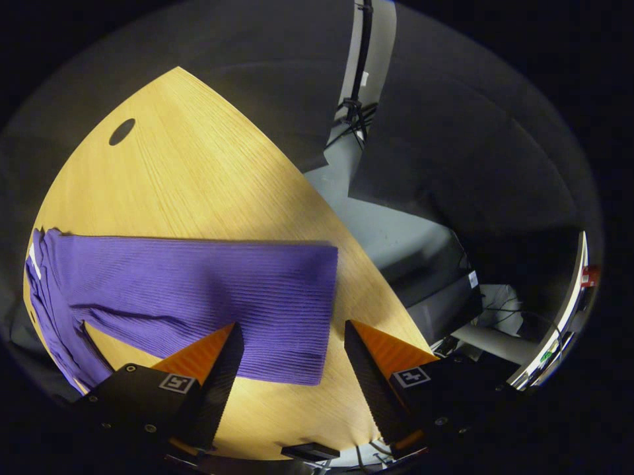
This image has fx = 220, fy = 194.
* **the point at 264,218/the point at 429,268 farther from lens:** point at 429,268
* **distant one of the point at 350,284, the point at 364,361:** point at 350,284
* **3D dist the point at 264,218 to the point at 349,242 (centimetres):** 6
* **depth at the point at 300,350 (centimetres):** 13
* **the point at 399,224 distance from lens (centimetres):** 100
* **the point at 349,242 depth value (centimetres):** 15
